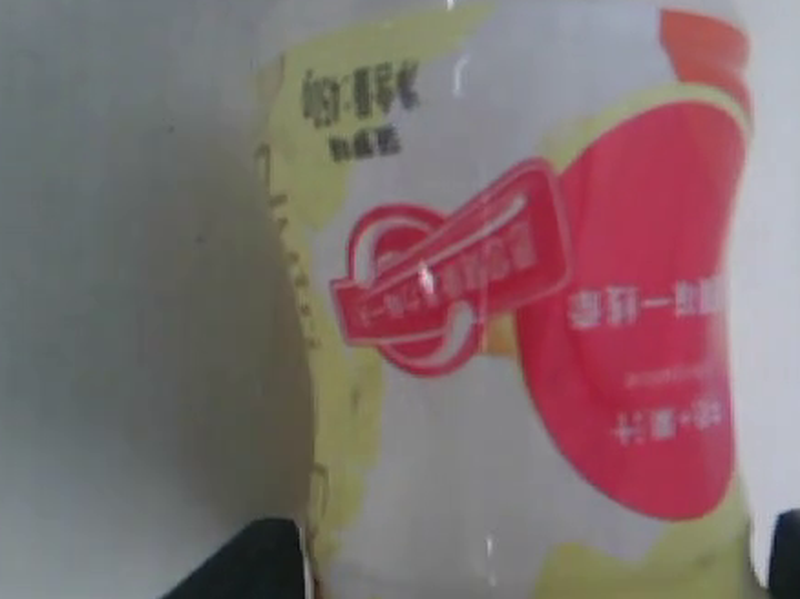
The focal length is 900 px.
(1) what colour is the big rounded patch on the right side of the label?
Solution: It's a pinkish red.
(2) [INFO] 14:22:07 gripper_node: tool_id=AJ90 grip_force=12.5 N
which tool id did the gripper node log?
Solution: AJ90
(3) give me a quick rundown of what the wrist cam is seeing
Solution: A close-up of a container with a curved, shiny printed label, filling much of the frame against a plain pale background. The print looks mirrored or flipped, and the image is a bit blurry. Dark shapes, probably the gripper's fingers, show at the bottom left and bottom right.
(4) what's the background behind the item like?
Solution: A plain, pale grey surface.
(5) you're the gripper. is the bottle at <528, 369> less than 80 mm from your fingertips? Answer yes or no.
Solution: yes
